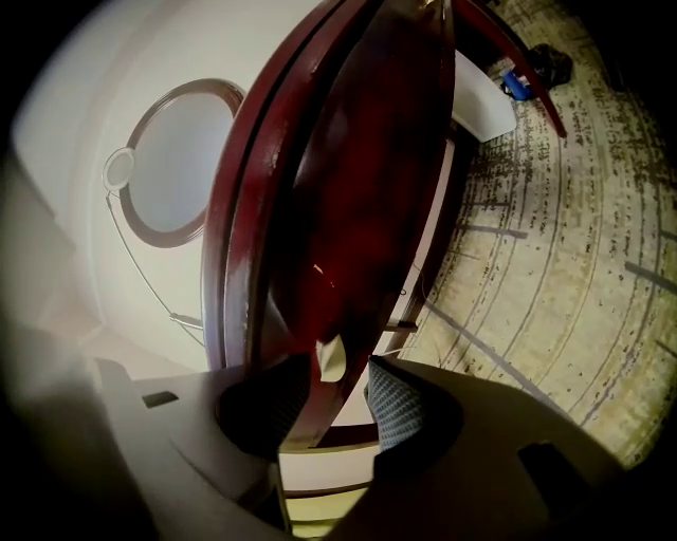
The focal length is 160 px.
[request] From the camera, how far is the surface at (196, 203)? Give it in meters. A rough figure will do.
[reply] ~0.49 meters
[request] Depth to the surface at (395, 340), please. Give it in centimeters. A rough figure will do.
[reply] ~87 centimeters
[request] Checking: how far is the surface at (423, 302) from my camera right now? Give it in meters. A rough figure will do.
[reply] ~0.82 meters
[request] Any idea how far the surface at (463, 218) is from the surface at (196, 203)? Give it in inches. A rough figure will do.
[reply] ~48 inches
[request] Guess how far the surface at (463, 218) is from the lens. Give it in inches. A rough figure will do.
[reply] ~26 inches
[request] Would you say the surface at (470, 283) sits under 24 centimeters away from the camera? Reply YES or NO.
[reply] NO
